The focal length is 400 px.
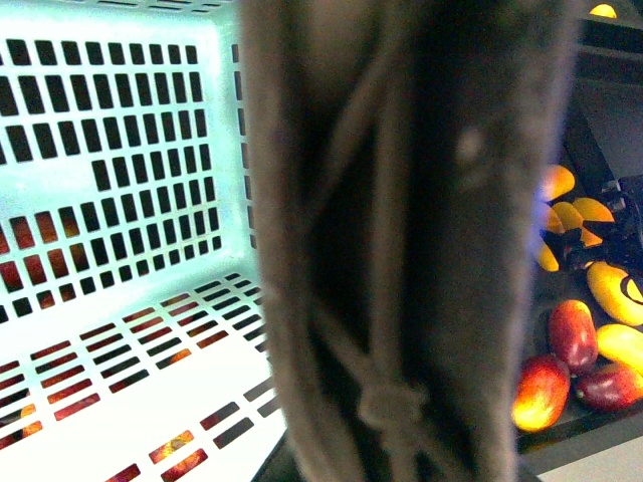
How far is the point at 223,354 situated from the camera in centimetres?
26.0

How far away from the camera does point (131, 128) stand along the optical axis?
0.274 metres

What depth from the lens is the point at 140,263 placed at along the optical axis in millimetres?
307

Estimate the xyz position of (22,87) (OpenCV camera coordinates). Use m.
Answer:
(-0.176, -0.094, 0.234)

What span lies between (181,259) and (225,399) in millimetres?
136

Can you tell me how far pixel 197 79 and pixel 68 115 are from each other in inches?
3.43

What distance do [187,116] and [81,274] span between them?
137 millimetres

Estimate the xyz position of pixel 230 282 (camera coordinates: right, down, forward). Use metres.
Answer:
(-0.073, 0.029, 0.324)

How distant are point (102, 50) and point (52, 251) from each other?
13.5 cm

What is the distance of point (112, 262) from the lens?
294 mm

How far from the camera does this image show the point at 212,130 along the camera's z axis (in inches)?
12.03

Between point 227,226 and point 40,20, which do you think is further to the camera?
point 227,226

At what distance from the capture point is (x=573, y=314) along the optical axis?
592 millimetres

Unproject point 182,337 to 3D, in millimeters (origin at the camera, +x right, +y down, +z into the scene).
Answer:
(-95, 62, 273)

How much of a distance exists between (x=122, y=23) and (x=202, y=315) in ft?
0.656

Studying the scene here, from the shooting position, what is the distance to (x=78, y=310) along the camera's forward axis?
28.9 centimetres

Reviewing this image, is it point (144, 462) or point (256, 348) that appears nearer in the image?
point (144, 462)

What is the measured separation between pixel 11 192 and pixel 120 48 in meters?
0.113

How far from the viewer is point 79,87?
0.814 ft

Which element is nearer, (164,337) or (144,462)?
(144,462)

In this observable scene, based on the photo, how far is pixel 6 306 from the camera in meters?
0.261
